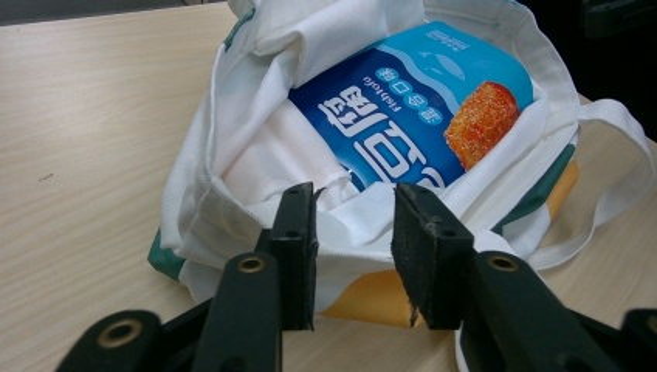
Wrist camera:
<question>Figure out whether the white tote bag at pixel (233, 155) or the surface at (59, 205) is nearer the camera.
Options: the white tote bag at pixel (233, 155) | the surface at (59, 205)</question>
<answer>the white tote bag at pixel (233, 155)</answer>
<question>I need to know: is the surface at (61, 225) over 100 millimetres from the camera?
Options: Yes | No</question>
<answer>Yes</answer>
<question>Say the depth of the surface at (347, 355).
Options: 204 millimetres | 381 millimetres | 109 millimetres</question>
<answer>204 millimetres</answer>
<question>At what distance from the camera does the surface at (330, 47) appear?
Options: 683 millimetres | 235 millimetres | 401 millimetres | 1162 millimetres</question>
<answer>235 millimetres</answer>
<question>Compared with the surface at (473, 175), is the surface at (524, 152) closer to the camera?
Options: No | Yes</question>
<answer>No</answer>
<question>The surface at (254, 68) — depth?
Options: 389 millimetres | 714 millimetres | 212 millimetres | 115 millimetres</question>
<answer>212 millimetres</answer>
